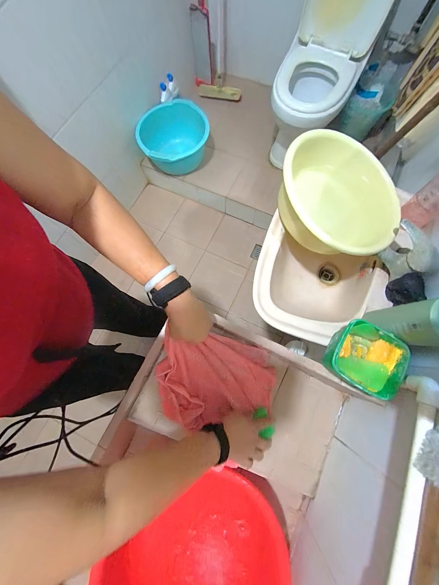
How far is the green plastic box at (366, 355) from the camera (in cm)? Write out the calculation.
Edges: (331, 339), (405, 378)
True size: about 16.3 cm
Size in the image = sqrt((405 - 331)^2 + (378 - 339)^2) = 84 px
Focal length: about 220 px
Distance = focal length * true size / size in the image = 220 * 16.3 / 84 = 42.7 cm
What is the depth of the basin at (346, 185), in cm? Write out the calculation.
Edges: (328, 129), (328, 255)
True size: about 30.3 cm
Size in the image = 255 - 129 = 126 px
Distance = focal length * true size / size in the image = 220 * 30.3 / 126 = 52.9 cm
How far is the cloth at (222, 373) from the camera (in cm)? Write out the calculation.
Edges: (155, 376), (275, 376)
True size: about 27.8 cm
Size in the image = 275 - 155 = 120 px
Distance = focal length * true size / size in the image = 220 * 27.8 / 120 = 51.0 cm
